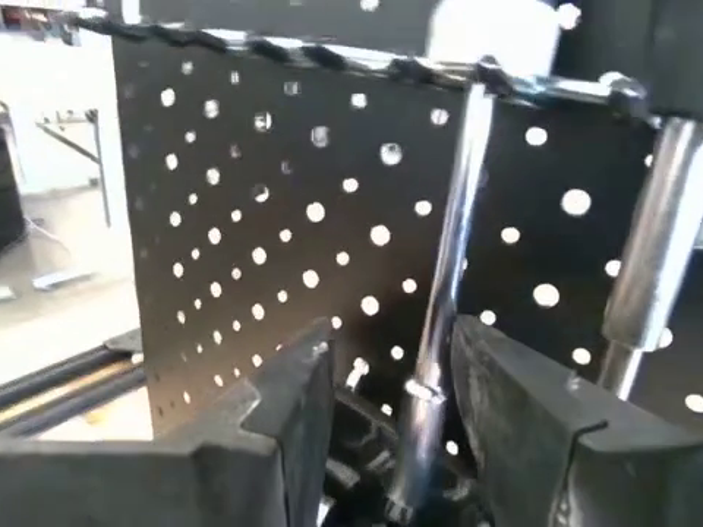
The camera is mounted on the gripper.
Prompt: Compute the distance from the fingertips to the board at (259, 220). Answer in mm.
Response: Approx. 86mm.

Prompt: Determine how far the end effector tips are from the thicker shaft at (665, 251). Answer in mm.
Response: Approx. 57mm.

